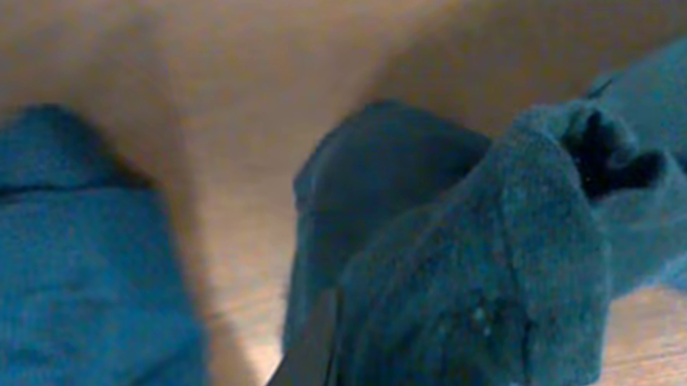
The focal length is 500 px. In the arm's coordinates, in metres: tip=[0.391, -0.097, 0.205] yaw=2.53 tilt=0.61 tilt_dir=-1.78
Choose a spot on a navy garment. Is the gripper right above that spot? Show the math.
Navy garment: at (34, 319)
Where the gripper would land: (459, 226)
Offset right in the picture: about -0.276 m
Offset up in the picture: about -0.066 m
Picture right, in the arm's axes = (cos(yaw), sin(yaw)) = (cos(2.53), sin(2.53)) = (-0.819, 0.574)
Picture up, in the arm's axes = (-sin(yaw), cos(yaw)) = (-0.574, -0.819)
Move = offset right * picture right + offset up * picture up = -0.276 * (-0.819, 0.574) + (-0.066) * (-0.574, -0.819) = (0.264, -0.104) m
New position = tip + move = (0.391, -0.097) + (0.264, -0.104) = (0.655, -0.201) m
Distance to move = sqrt(0.264^2 + (-0.104)^2) = 0.284 m
Lined up (within 0.02 m)? 0.284 >= 0.02, so no
